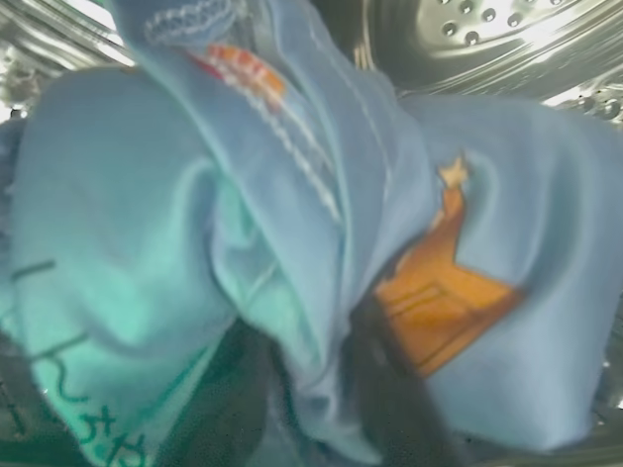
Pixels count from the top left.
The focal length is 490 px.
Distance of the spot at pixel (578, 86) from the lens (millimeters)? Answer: The estimated depth of the spot at pixel (578, 86) from the camera is 302 millimeters.
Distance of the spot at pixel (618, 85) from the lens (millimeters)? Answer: The estimated depth of the spot at pixel (618, 85) from the camera is 283 millimeters.
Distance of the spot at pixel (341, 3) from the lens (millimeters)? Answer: The estimated depth of the spot at pixel (341, 3) from the camera is 282 millimeters.
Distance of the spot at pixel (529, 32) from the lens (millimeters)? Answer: The estimated depth of the spot at pixel (529, 32) from the camera is 300 millimeters.
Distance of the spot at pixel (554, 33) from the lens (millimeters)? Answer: The estimated depth of the spot at pixel (554, 33) from the camera is 297 millimeters.
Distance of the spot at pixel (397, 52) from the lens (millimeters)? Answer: The estimated depth of the spot at pixel (397, 52) from the camera is 310 millimeters.
